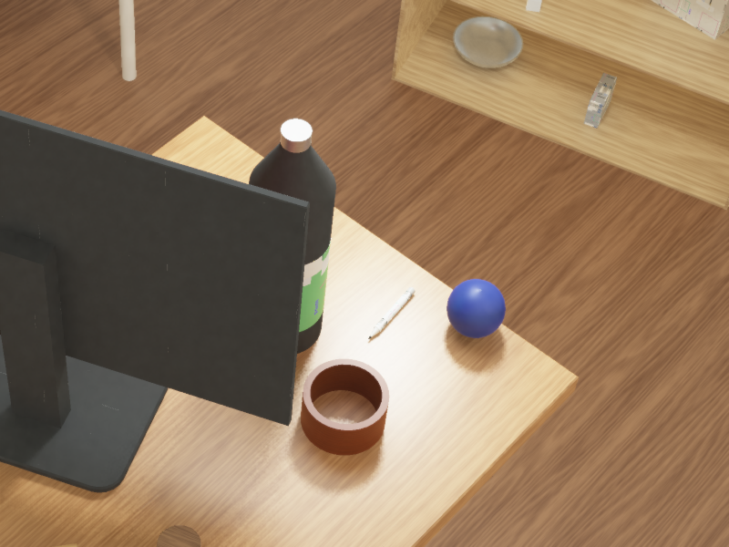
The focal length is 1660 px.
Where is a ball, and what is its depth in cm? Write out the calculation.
Location: (476, 308)
Edges: (455, 288), (496, 328)
Size in the image = √((496 − 455)² + (328 − 288)²) = 57 px
True size ≈ 6.3 cm
Depth = focal length × true size ÷ size in the image = 1660 × 6.3 ÷ 57 = 183.5 cm
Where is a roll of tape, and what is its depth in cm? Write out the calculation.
Location: (346, 380)
Edges: (337, 454), (351, 360)
Size in the image = √((351 − 337)² + (454 − 360)²) = 95 px
True size ≈ 10.2 cm
Depth = focal length × true size ÷ size in the image = 1660 × 10.2 ÷ 95 = 178.2 cm
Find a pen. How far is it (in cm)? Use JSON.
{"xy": [393, 311], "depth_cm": 186.2}
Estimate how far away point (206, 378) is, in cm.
162.2
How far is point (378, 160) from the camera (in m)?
3.265
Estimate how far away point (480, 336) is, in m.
1.833
